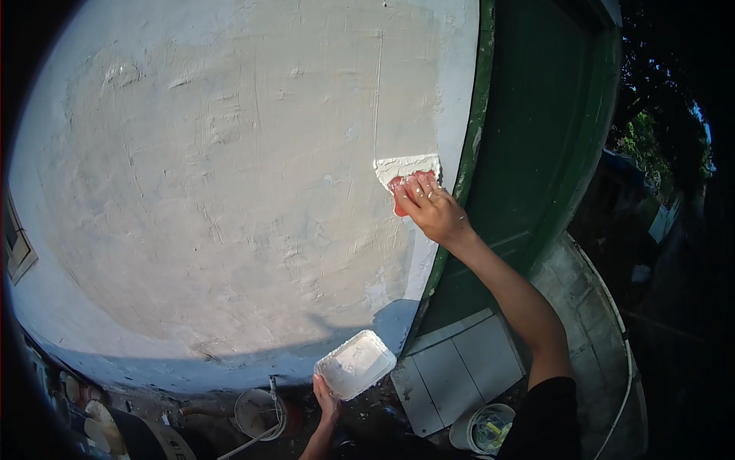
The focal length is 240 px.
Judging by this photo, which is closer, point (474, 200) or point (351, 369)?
point (351, 369)

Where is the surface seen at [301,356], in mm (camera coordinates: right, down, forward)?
(-251, 498, 814)

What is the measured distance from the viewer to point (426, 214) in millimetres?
330

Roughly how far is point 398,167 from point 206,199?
323 millimetres

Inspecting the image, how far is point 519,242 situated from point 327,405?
1228mm

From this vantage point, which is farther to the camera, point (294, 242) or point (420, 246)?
point (420, 246)

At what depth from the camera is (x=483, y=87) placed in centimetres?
35.1

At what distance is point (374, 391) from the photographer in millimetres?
1290

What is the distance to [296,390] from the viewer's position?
1.122 metres

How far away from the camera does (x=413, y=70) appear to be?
0.941 feet

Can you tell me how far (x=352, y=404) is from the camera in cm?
124.3

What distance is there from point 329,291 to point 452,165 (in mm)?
409

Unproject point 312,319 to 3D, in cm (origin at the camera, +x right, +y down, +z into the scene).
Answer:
(-15.3, 26.0, 64.4)

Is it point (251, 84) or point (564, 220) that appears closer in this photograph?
point (251, 84)

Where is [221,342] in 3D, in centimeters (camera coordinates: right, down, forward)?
(-46.4, 35.9, 58.9)

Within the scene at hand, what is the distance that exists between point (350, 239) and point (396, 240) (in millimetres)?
110

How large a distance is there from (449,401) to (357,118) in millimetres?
1677

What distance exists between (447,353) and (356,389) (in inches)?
49.26

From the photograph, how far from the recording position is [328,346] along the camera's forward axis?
811 mm

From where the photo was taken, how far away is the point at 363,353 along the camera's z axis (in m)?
0.520

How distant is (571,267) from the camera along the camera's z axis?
92.4cm

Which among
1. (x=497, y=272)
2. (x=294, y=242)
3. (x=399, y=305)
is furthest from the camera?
(x=399, y=305)

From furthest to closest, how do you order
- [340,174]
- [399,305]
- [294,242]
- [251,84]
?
1. [399,305]
2. [294,242]
3. [340,174]
4. [251,84]
